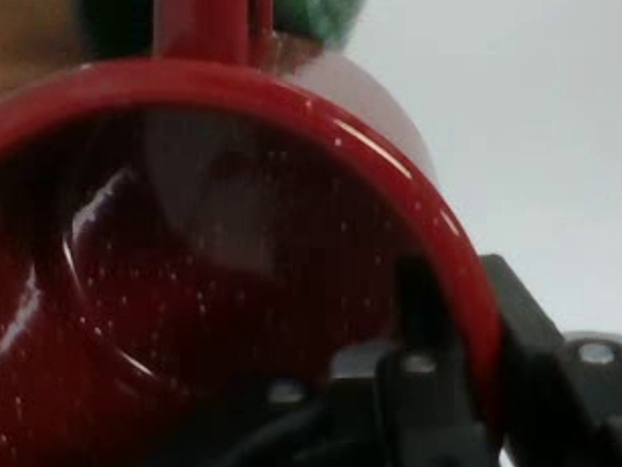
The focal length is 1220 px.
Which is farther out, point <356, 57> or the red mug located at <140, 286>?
point <356, 57>
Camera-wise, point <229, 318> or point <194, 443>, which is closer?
point <194, 443>
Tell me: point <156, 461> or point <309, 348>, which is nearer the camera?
point <156, 461>
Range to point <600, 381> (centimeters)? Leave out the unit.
15.0
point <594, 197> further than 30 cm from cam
Yep
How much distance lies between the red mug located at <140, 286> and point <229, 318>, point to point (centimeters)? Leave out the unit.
1.9
